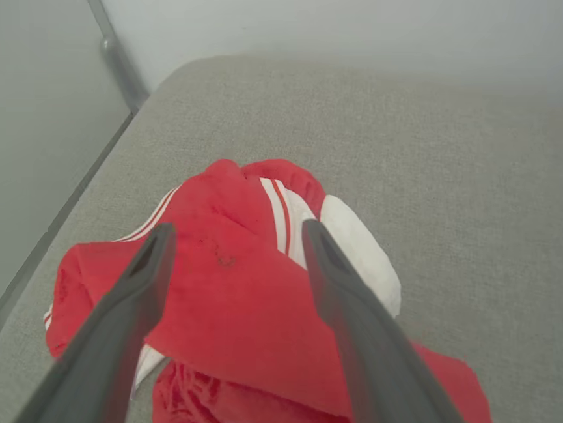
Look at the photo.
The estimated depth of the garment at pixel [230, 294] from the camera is 6 inches.
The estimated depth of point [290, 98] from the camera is 13 inches.
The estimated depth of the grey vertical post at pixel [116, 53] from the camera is 25 inches.
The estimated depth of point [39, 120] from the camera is 19 inches.
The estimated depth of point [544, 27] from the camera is 17 inches.
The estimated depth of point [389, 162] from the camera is 11 inches.
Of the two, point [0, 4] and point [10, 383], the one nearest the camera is point [10, 383].
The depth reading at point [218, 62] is 15 inches.
